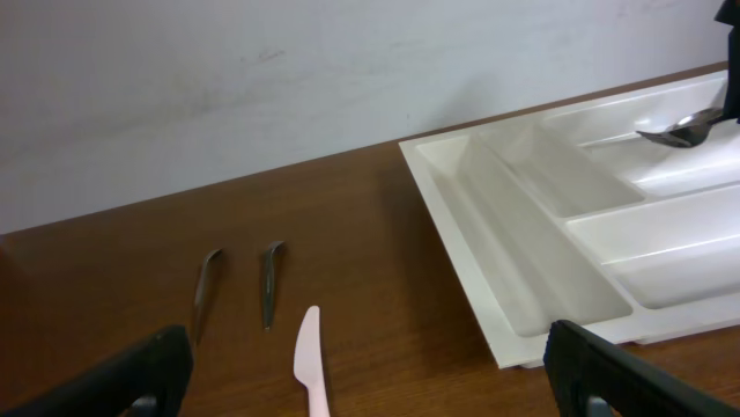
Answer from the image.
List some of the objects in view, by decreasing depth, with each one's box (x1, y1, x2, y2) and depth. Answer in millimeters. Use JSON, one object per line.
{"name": "dark metal utensil", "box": [191, 249, 222, 348], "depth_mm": 398}
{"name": "dark metal utensil", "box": [262, 241, 284, 331], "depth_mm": 375}
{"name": "pink knife", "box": [294, 306, 330, 417], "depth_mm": 292}

